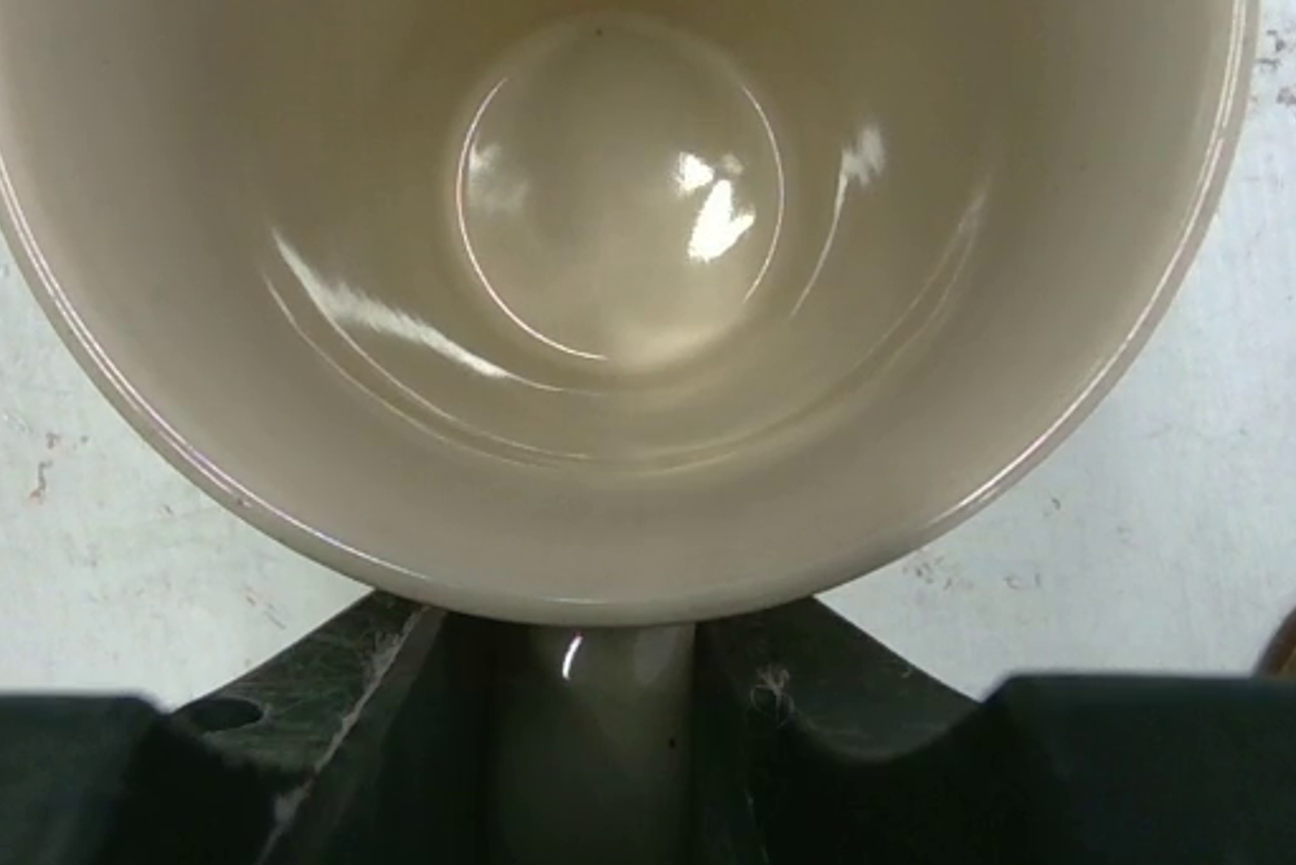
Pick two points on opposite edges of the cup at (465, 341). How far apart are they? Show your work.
Actual size ≈ 7.7 cm
Edges: (67, 341), (1140, 341)
Size in the image = 1140 - 67 = 1073 px
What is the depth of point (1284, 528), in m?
0.229
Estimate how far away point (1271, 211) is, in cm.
22.7
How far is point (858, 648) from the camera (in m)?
0.090
